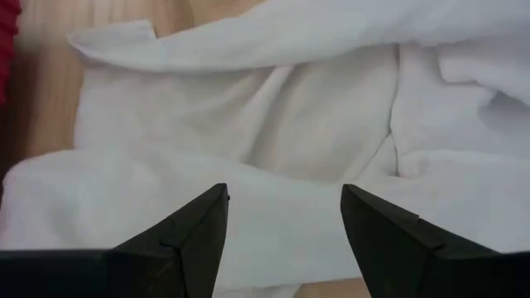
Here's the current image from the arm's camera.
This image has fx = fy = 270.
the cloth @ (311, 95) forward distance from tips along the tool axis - 16 centimetres
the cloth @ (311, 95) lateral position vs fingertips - right: 3 centimetres
